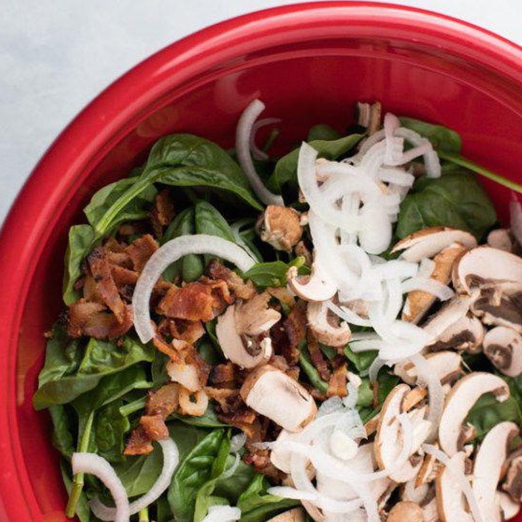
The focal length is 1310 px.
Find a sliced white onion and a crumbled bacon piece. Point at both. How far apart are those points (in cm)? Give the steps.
Sliced white onion: at (169, 258), depth ≈ 52.5 cm
Crumbled bacon piece: at (189, 302), depth ≈ 51.8 cm
Offset in the image plane ≈ 1.9 cm
Depth offset = 52.5 − 51.8 = 0.7 cm
Distance = √(offset in the image plane² + depth offset²) = √(1.9² + 0.7²) = 2.0 cm
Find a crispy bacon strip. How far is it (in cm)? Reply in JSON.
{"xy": [231, 280], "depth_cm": 52.8}
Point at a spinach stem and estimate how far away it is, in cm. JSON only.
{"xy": [79, 476], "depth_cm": 52.4}
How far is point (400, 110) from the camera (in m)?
0.565
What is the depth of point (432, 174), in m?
0.568
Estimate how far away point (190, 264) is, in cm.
53.1
